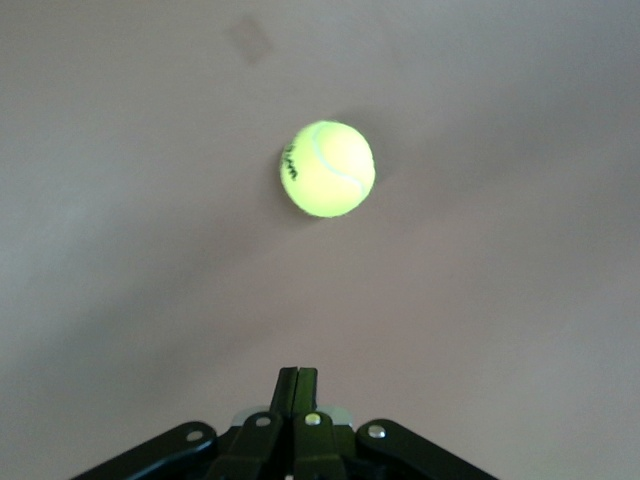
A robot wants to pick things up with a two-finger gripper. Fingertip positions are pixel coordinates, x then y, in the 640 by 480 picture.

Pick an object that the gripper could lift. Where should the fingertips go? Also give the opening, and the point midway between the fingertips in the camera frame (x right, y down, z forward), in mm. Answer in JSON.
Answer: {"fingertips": [[291, 217], [360, 117]], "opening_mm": 90, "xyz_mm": [2, -56, 288]}

